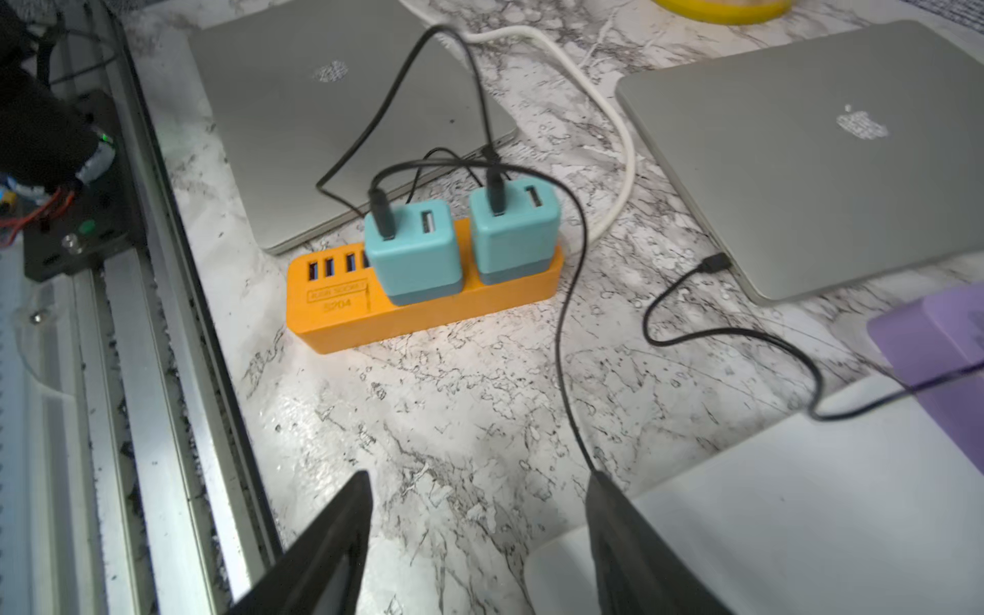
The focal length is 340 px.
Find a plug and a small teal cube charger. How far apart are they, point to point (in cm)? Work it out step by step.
Plug: pixel (514, 238), depth ≈ 16.4 cm
Small teal cube charger: pixel (415, 261), depth ≈ 16.1 cm
Gap across the image ≈ 4.8 cm
Depth gap = 16.4 - 16.1 = 0.3 cm
Total distance = √(gap across the image² + depth gap²) = √(4.8² + 0.3²) = 4.8 cm
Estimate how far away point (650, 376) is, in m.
0.202
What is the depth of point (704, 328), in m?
0.214
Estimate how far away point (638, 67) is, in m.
0.332
